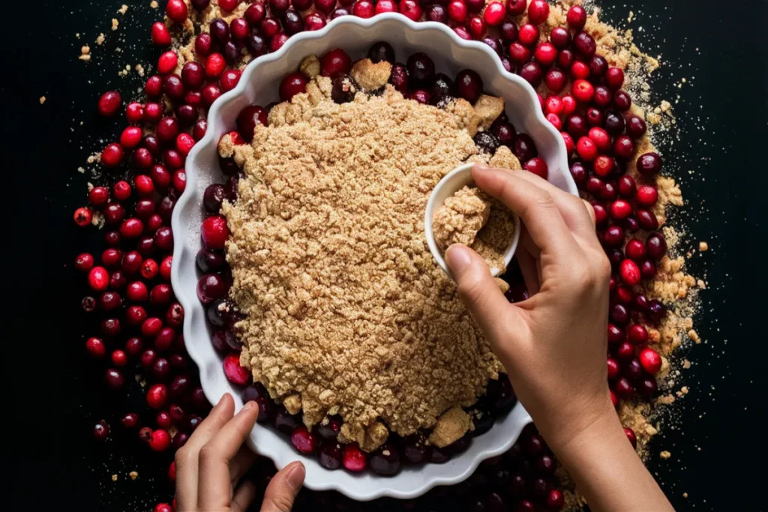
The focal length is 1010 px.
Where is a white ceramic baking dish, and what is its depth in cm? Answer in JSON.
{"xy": [210, 171], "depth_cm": 61.2}
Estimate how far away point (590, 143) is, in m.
0.65
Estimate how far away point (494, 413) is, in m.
0.60
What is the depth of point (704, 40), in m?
0.67
